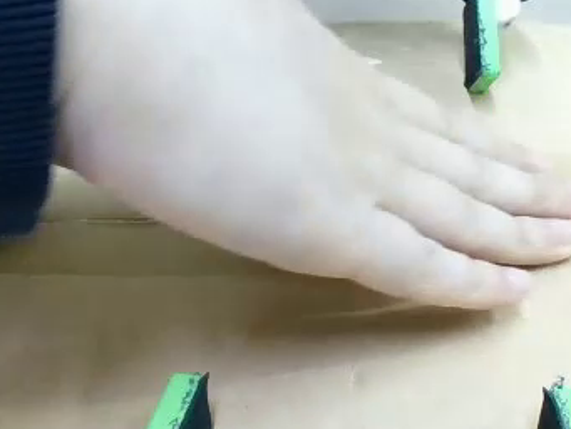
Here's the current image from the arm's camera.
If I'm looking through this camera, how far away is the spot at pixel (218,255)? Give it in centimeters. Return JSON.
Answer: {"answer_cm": 19.2}
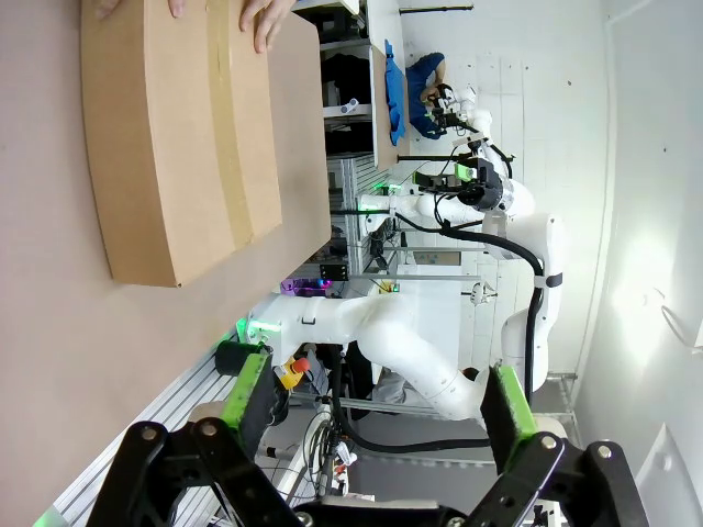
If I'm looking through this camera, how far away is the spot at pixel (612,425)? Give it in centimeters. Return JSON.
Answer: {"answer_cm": 274.6}
